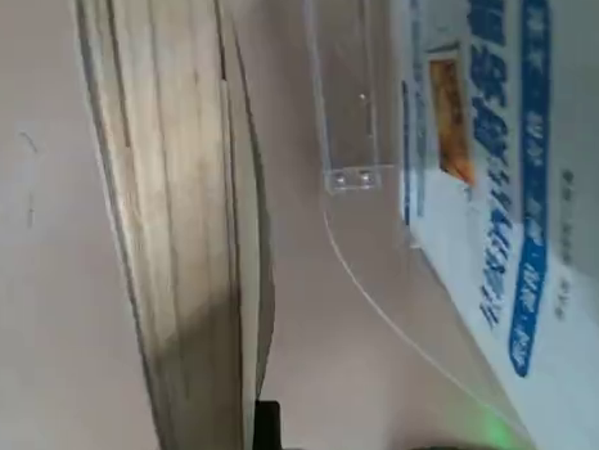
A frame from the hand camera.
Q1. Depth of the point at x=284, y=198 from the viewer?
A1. 439 millimeters

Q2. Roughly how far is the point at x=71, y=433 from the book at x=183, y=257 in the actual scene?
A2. 735 millimeters

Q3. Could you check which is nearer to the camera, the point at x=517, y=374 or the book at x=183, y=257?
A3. the book at x=183, y=257

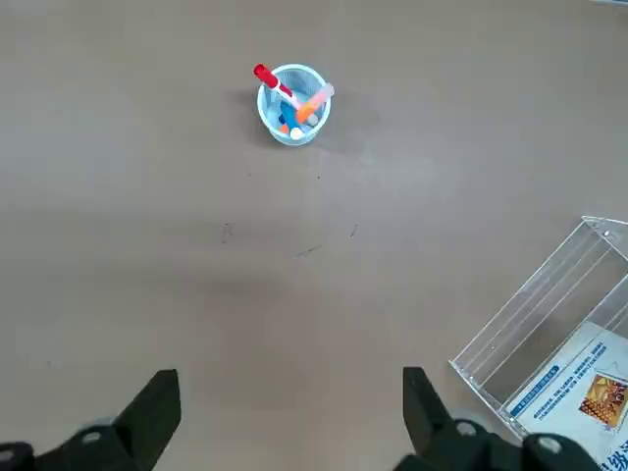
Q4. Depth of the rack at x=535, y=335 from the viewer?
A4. 607 millimeters

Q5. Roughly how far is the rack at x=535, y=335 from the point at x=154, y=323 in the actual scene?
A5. 608 millimeters

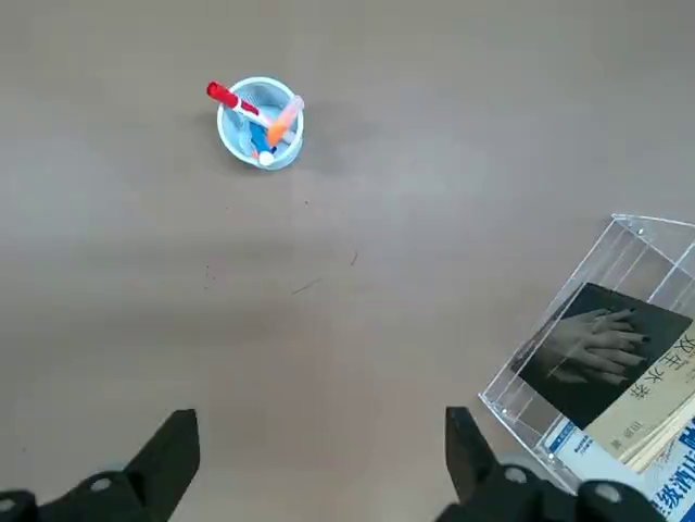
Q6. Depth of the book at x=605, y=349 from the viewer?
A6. 488 millimeters

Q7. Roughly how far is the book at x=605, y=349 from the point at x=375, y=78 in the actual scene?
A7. 433 millimeters

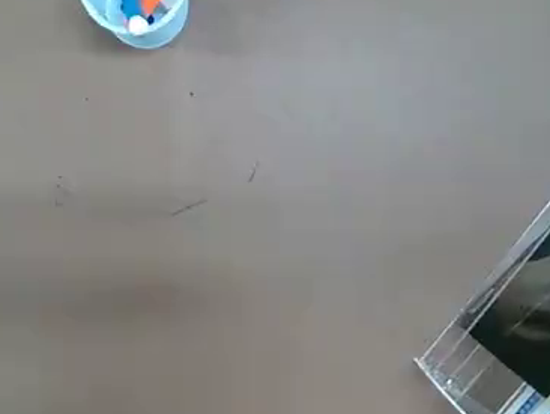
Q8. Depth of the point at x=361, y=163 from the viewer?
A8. 597 millimeters

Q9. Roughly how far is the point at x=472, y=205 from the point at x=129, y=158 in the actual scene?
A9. 352 millimeters

